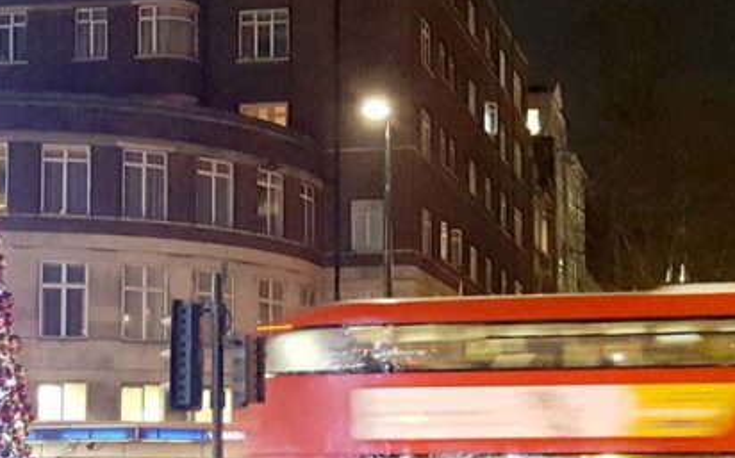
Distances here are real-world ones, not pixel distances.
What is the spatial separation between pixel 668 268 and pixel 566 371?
2930 cm

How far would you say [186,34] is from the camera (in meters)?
54.7

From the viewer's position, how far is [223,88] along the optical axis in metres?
55.1

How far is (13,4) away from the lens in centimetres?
5571

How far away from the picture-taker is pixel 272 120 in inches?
2122

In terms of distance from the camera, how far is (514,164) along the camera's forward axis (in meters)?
79.9

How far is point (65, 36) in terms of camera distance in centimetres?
5460

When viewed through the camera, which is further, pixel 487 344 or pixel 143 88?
pixel 143 88

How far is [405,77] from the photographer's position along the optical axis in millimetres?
55108

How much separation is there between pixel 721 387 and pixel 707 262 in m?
30.2

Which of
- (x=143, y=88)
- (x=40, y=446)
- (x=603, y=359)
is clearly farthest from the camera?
(x=143, y=88)

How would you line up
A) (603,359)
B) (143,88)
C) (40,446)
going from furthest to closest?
1. (143,88)
2. (40,446)
3. (603,359)

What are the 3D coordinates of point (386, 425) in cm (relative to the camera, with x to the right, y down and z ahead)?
(25, 263, 2211)

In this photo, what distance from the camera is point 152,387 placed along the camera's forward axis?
46380mm

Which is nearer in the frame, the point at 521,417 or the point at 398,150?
the point at 521,417

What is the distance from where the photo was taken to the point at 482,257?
226 ft

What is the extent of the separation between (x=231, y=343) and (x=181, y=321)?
1.79 metres

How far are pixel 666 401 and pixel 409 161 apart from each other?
111ft

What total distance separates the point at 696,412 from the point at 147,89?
116ft

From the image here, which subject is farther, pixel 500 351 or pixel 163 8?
pixel 163 8

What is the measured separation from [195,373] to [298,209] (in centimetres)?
3466

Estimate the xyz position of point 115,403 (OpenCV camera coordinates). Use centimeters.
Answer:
(-705, 488, 4580)

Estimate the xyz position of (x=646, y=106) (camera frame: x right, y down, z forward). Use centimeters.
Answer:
(859, -378, 5139)
